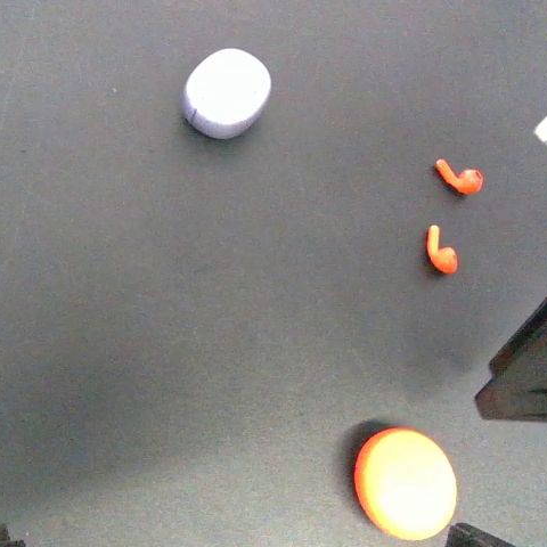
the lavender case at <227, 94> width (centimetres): 4.7
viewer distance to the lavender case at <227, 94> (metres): 0.293
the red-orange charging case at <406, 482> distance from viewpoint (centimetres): 22.7
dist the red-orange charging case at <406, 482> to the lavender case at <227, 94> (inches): 9.0
